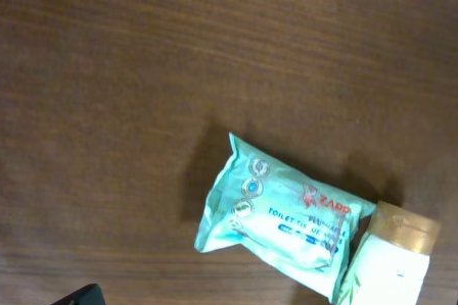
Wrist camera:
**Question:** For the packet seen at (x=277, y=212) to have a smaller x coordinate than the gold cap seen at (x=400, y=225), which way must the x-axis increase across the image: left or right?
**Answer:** Right

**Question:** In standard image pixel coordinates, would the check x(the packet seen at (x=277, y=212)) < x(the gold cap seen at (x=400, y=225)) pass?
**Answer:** Yes

